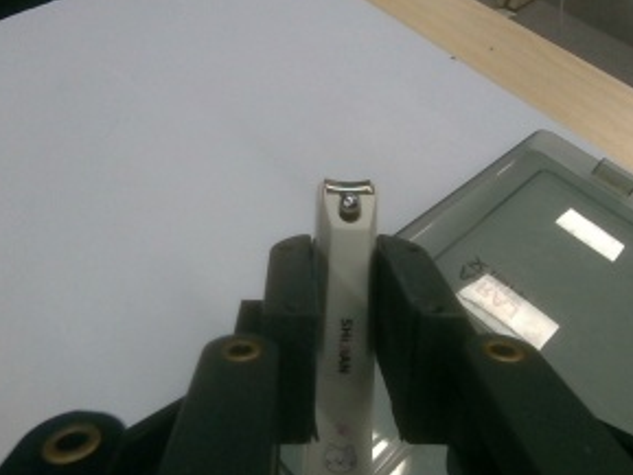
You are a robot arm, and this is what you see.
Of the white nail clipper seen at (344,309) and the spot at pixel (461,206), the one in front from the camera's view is the white nail clipper seen at (344,309).
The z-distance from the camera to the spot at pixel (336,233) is 8.4 cm.
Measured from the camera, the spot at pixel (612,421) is 17.4 cm away.
